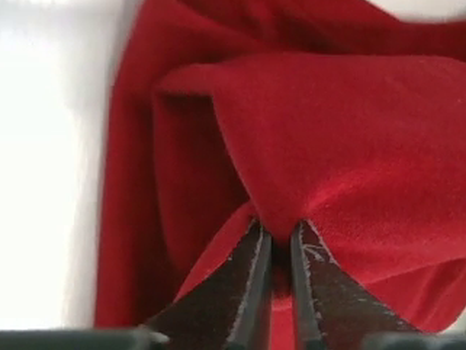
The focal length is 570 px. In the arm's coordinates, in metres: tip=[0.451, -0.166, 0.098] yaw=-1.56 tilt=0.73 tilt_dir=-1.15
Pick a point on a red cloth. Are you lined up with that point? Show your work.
Red cloth: at (436, 147)
Where the gripper would land if lowered vertically: (141, 132)
Offset right in the picture ≈ 0.069 m
Offset up in the picture ≈ -0.001 m
Picture right, in the arm's axes = (cos(yaw), sin(yaw)) = (cos(-1.56), sin(-1.56)) = (0.011, -1.000)
Picture up, in the arm's axes = (-sin(yaw), cos(yaw)) = (1.000, 0.011)
Move = offset right × picture right + offset up × picture up = 0.069 × (0.011, -1.000) + (-0.001) × (1.000, 0.011) = (0.000, -0.069) m
New position = tip + move = (0.451, -0.166) + (0.000, -0.069) = (0.451, -0.235) m
Distance to move = √(0.000² + (-0.069)²) = 0.069 m
Lined up (within 0.02 m)? 0.069 ≥ 0.02, so no
